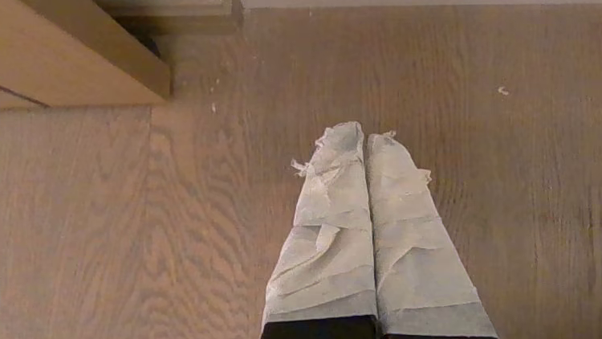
Query: How far back from the lens is the spot at (140, 88)?
(A) 92.4 centimetres
(B) 58.5 centimetres
Result: B
Query: What's the z-distance of the spot at (201, 204) from the camera?
(A) 40.8 centimetres
(B) 64.7 centimetres
Result: B
Query: What is the Euclidean distance between the spot at (250, 33) and the spot at (493, 146)?
(A) 33.2 centimetres
(B) 68.5 centimetres
Result: A
